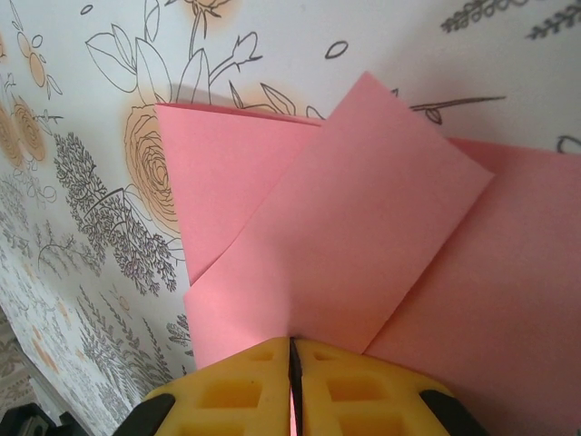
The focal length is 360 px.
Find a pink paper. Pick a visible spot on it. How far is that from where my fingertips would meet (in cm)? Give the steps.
Where the fingertips would meet: at (297, 352), depth ≈ 9.3 cm
Pink paper: at (364, 208), depth ≈ 6.5 cm
Forward = object depth - fingertip depth = 6.5 - 9.3 = -2.8 cm
Right of the fingertips ≈ 1.2 cm
Down from the fingertips ≈ -3.7 cm
Straight-line distance = √(forward² + right² + down²) = √((-2.8)² + 1.2² + (-3.7)²) = 4.8 cm
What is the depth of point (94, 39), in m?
0.100
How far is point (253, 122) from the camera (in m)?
0.073
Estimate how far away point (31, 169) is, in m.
0.181
